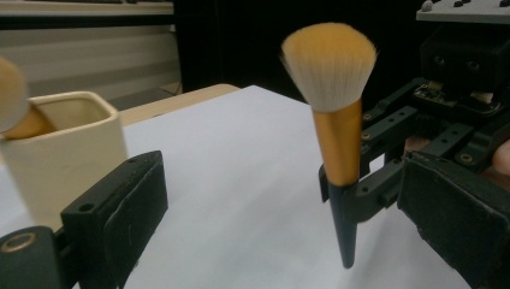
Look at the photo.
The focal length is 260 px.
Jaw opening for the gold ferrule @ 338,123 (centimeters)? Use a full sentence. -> For the gold ferrule @ 338,123, the width is 1.8 cm.
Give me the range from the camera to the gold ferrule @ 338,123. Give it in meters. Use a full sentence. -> Relative to the camera, the gold ferrule @ 338,123 sits at a depth of 0.110 m.
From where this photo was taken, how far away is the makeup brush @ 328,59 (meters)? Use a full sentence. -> The makeup brush @ 328,59 lies at roughly 0.093 m from the camera.
